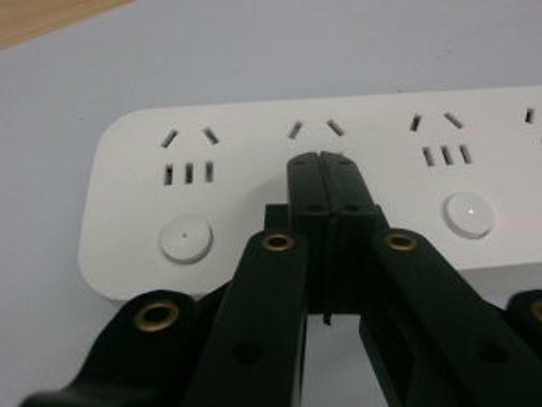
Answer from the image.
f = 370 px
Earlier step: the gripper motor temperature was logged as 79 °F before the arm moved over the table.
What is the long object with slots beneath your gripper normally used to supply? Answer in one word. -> Electricity
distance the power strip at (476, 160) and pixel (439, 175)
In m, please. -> Straight-line distance, the power strip at (476, 160) to pixel (439, 175): 0.015 meters.
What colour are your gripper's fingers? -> Black
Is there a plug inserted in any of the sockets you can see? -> No, none.
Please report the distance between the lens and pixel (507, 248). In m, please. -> Pixel (507, 248) sits 0.105 meters from the camera.
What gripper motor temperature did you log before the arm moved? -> The gripper motor temperature I logged was 79 °F.
